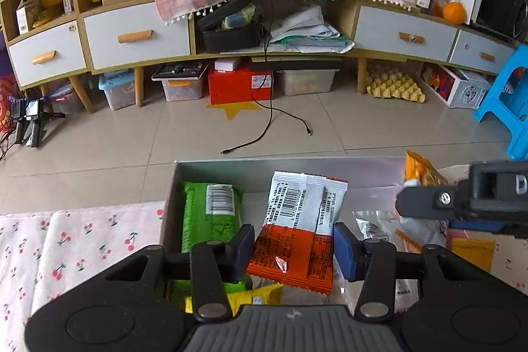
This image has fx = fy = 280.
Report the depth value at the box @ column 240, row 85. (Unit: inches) Close to 35.7 inches.
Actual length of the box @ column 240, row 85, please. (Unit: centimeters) 21.6 centimeters.
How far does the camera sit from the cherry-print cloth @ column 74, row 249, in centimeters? That's 19.0 centimeters.
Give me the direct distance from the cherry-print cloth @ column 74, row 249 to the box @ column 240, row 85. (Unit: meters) Around 0.799 meters, point to point.
